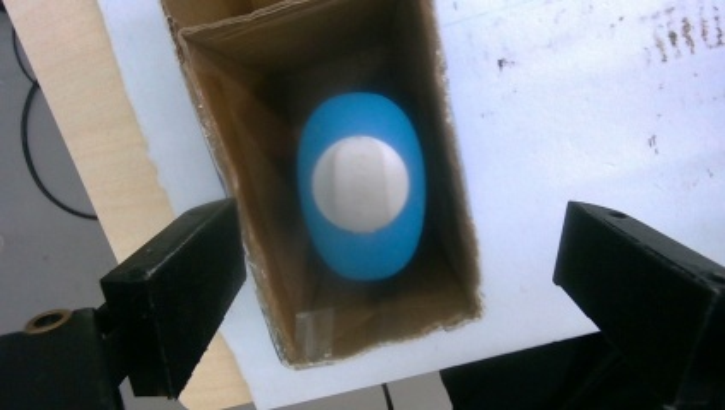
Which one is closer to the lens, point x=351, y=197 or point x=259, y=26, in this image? Point x=351, y=197
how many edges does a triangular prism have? A triangular prism has nine edges.
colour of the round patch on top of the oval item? white or off-white
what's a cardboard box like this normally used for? It's normally used for storing, packing or shipping things.
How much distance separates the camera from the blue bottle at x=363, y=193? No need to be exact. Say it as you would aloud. One hundred twenty-five millimetres
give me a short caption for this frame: A rounded item sits in an open compartment, viewed from above between two gripper jaws.
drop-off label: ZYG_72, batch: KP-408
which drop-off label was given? The drop-off label is ZYG_72.
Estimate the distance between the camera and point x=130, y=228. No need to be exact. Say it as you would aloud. Three hundred thirty-three millimetres
